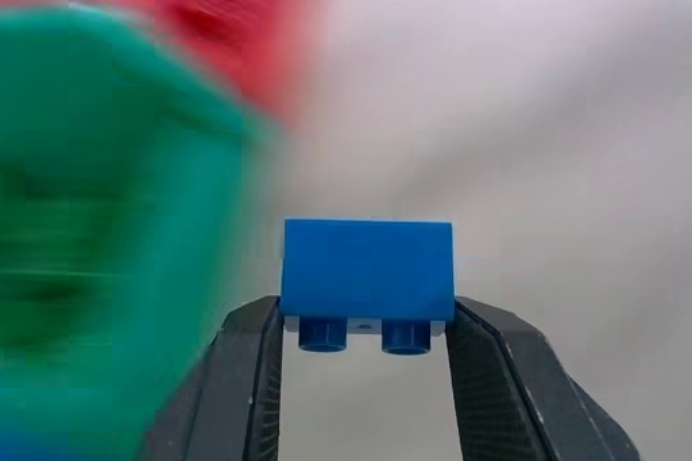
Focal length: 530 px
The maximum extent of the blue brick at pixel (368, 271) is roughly 3.0 centimeters.
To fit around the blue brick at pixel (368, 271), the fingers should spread 2.1 centimeters.
